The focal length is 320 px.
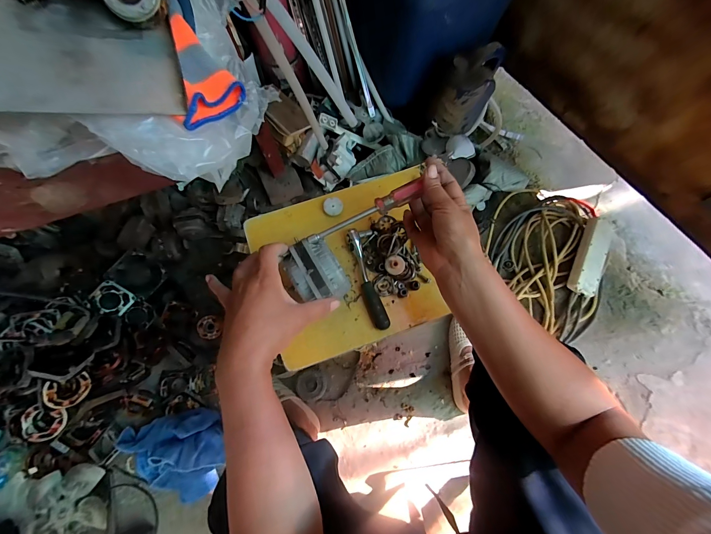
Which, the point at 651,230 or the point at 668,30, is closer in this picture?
the point at 668,30

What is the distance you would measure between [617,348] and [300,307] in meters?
0.957

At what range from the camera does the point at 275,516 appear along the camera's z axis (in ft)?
0.913

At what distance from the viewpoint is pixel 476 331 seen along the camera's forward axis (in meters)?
0.339

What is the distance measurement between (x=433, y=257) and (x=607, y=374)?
0.832 metres

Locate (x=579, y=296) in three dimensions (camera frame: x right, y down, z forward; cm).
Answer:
(62.4, 8.3, 88.3)

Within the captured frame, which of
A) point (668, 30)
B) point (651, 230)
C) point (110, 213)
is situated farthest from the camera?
point (651, 230)

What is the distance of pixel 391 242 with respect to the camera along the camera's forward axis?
1.525 ft

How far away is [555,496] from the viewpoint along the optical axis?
1.186 feet

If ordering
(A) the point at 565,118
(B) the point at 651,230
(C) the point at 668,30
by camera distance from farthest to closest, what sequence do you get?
(B) the point at 651,230, (A) the point at 565,118, (C) the point at 668,30

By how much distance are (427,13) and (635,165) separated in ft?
2.134

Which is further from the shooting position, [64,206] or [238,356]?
[64,206]

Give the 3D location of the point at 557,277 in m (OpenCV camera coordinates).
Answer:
(0.580, 0.032, 0.911)

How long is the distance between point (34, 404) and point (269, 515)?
2.424 feet

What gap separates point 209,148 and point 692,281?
139.9 centimetres

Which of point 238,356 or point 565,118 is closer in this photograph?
point 238,356

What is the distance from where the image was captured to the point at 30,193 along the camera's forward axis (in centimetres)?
30.9

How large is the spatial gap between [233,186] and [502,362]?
75.3cm

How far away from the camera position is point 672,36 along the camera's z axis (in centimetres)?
62.6

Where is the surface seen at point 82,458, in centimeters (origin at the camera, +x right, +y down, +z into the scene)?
(-61.8, 43.3, 70.8)

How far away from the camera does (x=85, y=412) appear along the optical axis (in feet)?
2.228

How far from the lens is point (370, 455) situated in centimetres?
78.8

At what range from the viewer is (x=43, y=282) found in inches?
31.14
